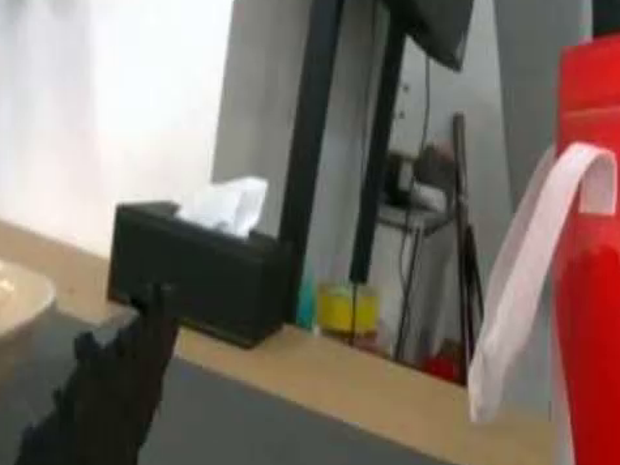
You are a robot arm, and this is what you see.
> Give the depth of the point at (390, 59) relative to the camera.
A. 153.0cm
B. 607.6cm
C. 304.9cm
A
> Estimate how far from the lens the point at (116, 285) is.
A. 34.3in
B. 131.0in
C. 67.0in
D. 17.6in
A
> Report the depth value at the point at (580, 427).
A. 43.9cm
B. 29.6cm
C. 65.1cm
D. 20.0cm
B
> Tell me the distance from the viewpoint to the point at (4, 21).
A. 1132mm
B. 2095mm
A
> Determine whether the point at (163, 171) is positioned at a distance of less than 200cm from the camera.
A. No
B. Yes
B
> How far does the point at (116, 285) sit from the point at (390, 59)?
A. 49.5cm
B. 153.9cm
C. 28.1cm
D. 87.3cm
D
